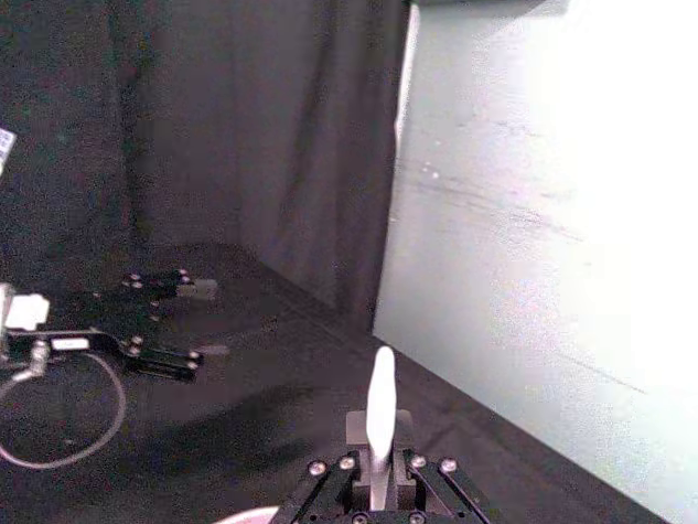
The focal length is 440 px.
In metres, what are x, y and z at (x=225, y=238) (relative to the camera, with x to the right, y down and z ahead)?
(-0.251, -0.047, 0.882)

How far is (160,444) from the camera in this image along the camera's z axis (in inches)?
14.85

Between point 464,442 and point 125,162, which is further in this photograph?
point 125,162

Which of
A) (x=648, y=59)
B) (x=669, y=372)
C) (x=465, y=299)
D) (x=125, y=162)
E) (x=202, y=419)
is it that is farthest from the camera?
(x=465, y=299)

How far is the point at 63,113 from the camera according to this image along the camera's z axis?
2.106 feet

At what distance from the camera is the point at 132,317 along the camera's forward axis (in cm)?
34.4

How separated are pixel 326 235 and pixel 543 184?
43.9cm

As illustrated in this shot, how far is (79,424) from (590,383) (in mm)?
699

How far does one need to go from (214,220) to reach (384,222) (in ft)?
1.126

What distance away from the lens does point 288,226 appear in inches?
35.90

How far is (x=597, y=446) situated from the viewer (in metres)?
0.699

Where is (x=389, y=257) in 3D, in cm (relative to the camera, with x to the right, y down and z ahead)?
(9.0, -1.0, 96.8)

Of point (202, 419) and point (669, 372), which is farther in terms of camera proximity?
point (669, 372)

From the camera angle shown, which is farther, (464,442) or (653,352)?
(653,352)

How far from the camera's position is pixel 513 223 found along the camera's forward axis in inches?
29.22

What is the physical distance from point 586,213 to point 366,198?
408 mm

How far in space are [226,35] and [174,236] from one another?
37.1 cm

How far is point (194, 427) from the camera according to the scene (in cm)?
40.1

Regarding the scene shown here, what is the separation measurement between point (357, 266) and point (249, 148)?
33.0cm

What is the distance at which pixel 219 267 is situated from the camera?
0.764m

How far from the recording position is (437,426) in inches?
17.26

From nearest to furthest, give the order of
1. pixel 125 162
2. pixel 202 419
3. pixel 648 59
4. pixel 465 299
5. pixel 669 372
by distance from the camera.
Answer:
pixel 202 419 < pixel 648 59 < pixel 669 372 < pixel 125 162 < pixel 465 299

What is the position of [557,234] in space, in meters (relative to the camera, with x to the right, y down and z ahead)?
(0.332, -0.044, 0.691)
